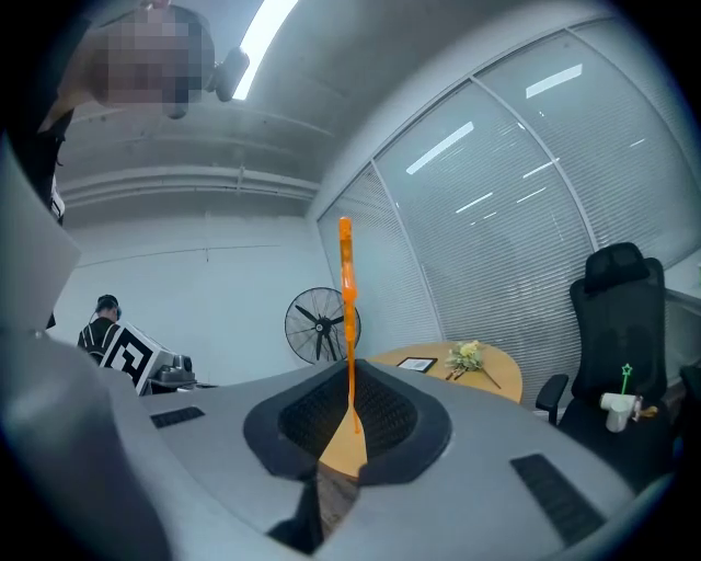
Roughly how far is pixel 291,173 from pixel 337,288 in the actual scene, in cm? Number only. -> 184.3
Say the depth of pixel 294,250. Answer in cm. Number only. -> 207.3
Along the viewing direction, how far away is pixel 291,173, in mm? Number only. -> 2146
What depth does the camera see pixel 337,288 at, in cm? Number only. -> 198.1
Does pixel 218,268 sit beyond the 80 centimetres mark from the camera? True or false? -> true
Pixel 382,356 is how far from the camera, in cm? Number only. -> 112.0
